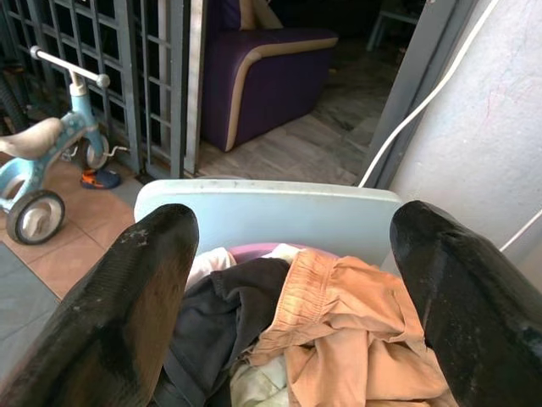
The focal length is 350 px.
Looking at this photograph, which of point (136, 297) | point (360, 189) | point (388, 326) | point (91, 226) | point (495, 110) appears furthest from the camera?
point (91, 226)

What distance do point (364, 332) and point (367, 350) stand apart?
1.6 cm

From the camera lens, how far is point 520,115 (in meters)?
0.674

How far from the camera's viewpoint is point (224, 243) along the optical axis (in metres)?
0.451

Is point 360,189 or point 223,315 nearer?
point 223,315

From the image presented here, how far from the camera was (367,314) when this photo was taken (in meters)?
0.278

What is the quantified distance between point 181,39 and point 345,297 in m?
0.959

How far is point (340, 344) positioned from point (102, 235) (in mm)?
984

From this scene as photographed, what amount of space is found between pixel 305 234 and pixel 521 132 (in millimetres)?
534

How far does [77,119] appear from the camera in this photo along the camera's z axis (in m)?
1.139

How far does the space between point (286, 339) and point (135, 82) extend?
1073 millimetres

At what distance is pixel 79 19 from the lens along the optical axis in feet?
3.850

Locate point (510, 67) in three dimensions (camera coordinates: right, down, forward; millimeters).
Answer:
(444, -252, 649)

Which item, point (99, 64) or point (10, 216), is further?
point (99, 64)

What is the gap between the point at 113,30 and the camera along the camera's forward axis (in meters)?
1.114

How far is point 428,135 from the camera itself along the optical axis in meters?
0.777

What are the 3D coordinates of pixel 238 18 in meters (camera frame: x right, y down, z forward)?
(-0.149, -0.727, 1.365)

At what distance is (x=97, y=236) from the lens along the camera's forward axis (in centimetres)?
108.1

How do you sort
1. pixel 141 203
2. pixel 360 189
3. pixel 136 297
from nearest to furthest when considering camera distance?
pixel 136 297 → pixel 141 203 → pixel 360 189

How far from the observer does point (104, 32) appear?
1.136 m

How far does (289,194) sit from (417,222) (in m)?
0.347

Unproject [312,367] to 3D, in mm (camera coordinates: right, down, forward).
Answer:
(33, 151, 310)

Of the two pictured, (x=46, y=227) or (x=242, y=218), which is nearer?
(x=242, y=218)
